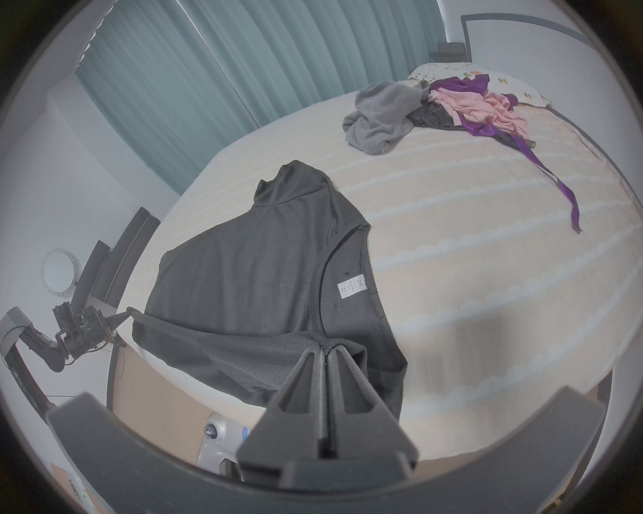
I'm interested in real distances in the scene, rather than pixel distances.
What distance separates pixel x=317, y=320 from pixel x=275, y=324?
Just about 55 millimetres.
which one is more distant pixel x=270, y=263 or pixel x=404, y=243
Pixel x=270, y=263 sits farther back.
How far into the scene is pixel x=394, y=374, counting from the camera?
125 millimetres or so.
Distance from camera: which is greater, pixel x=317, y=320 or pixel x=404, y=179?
Farther: pixel x=404, y=179
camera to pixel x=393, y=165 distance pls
It's roughly 284 millimetres from the lens.
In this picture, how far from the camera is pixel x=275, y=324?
The camera is 199 millimetres from pixel x=275, y=324.
